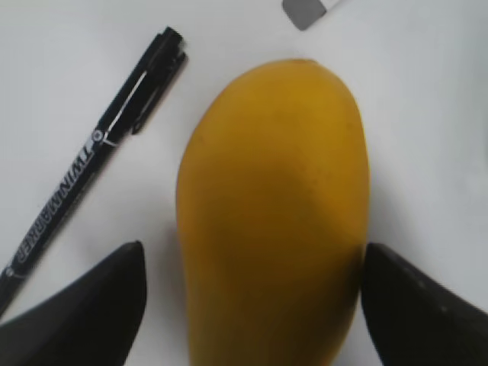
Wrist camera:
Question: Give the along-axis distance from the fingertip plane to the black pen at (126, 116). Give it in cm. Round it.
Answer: The black pen at (126, 116) lies ahead of the gripper tips, along the gripper axis, by 5 cm.

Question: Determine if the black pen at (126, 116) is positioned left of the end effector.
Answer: Yes.

